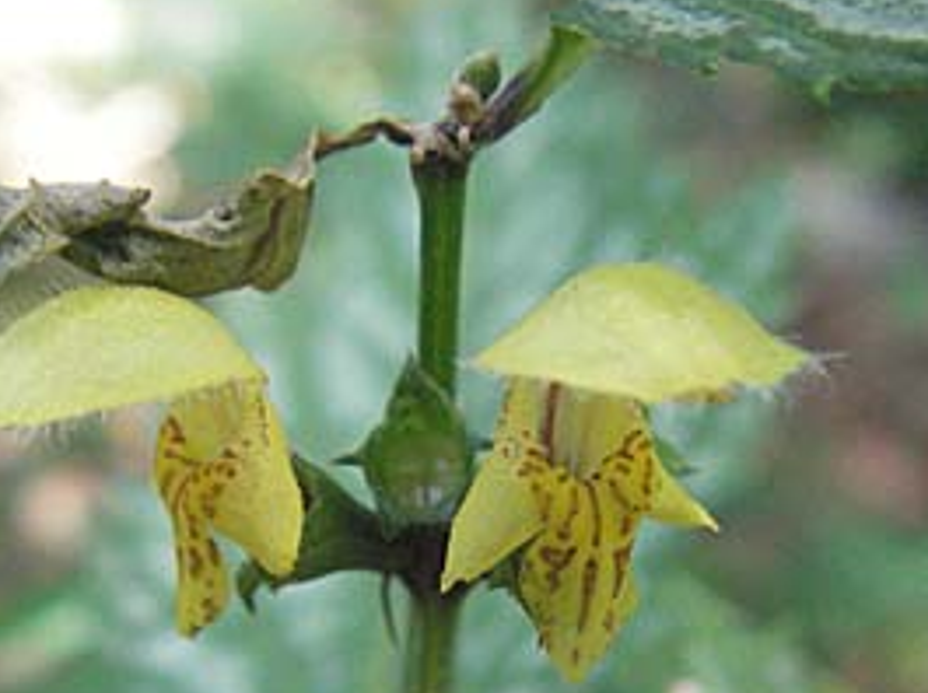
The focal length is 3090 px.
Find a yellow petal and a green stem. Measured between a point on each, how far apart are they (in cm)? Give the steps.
Yellow petal: at (642, 337), depth ~ 12.7 cm
Green stem: at (425, 586), depth ~ 14.1 cm
Gap across the image ~ 1.3 cm
Depth gap = 14.1 - 12.7 = 1.4 cm
Distance = sqrt(gap across the image**2 + depth gap**2) = sqrt(1.3**2 + 1.4**2) = 1.9 cm
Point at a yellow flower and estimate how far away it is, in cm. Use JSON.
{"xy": [597, 442], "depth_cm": 13.2}
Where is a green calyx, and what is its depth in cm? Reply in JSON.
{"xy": [418, 453], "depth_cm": 13.5}
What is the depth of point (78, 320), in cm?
13.0
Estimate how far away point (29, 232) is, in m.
0.125
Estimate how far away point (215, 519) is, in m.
0.135
